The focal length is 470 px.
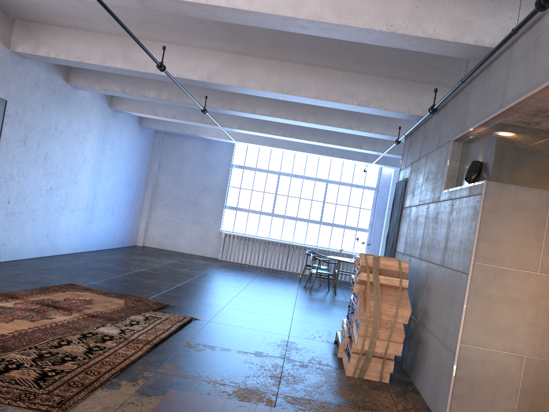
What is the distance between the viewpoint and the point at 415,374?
5195 mm

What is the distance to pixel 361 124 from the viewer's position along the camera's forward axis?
9.18 m

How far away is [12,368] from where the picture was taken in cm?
376

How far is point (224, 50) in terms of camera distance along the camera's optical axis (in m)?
7.35

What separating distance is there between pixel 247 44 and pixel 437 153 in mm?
3193

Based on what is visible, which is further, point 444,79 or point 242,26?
point 444,79

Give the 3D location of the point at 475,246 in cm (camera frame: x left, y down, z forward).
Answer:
(-153, 25, 401)

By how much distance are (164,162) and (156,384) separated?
464 inches

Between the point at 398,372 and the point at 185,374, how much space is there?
254 cm

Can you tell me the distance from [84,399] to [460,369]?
2.98 meters

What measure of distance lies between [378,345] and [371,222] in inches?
399

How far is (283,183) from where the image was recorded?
14.9 metres

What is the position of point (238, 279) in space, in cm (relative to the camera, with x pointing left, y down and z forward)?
(129, 146, 1094)

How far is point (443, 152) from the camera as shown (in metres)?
5.61

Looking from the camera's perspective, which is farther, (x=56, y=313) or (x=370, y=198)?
(x=370, y=198)

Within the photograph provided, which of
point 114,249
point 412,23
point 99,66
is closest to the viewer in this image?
point 412,23

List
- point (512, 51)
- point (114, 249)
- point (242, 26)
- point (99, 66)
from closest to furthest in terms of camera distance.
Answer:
point (512, 51)
point (242, 26)
point (99, 66)
point (114, 249)

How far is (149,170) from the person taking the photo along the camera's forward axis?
14.7 metres

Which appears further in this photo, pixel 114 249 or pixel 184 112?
pixel 114 249

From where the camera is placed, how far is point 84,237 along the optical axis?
441 inches

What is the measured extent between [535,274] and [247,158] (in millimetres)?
11738

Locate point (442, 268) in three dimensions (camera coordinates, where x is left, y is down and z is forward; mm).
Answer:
(-1509, 533, 4860)

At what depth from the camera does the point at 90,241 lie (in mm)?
11537
